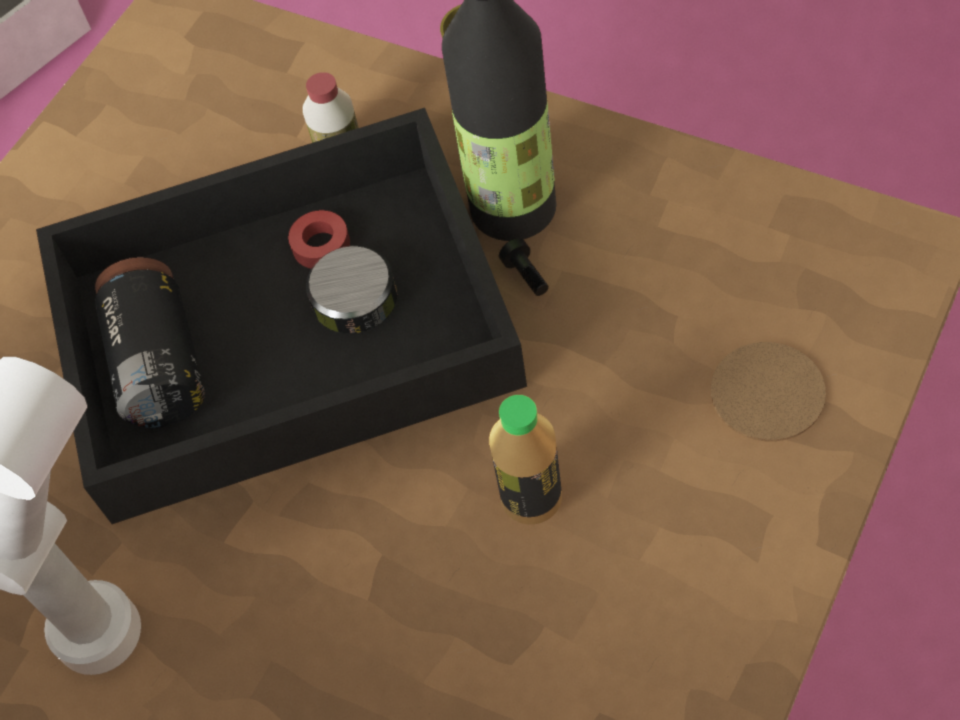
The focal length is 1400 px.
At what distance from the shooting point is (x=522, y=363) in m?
1.264

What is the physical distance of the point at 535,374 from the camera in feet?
4.286

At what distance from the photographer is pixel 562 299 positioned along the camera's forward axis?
134.8cm

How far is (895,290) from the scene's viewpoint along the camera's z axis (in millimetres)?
1315

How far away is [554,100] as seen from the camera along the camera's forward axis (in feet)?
4.859

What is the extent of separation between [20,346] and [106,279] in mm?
134

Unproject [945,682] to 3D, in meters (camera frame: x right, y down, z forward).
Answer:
(0.660, 0.457, 1.978)

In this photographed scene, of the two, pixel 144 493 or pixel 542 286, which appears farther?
pixel 542 286

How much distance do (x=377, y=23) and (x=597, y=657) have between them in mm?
1882

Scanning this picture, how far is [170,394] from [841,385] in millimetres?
609

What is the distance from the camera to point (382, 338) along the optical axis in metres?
1.341

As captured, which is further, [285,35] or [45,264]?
[285,35]

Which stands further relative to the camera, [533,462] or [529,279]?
[529,279]

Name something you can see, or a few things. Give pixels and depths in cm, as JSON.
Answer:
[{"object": "jar", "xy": [147, 343], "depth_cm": 126.8}, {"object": "can", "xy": [351, 289], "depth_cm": 133.2}]

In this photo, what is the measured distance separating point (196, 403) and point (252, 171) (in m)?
0.243

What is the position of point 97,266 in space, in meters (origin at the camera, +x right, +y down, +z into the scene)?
(-0.387, -0.095, 1.414)

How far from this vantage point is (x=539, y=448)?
1130 millimetres

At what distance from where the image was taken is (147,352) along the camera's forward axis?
1263 millimetres
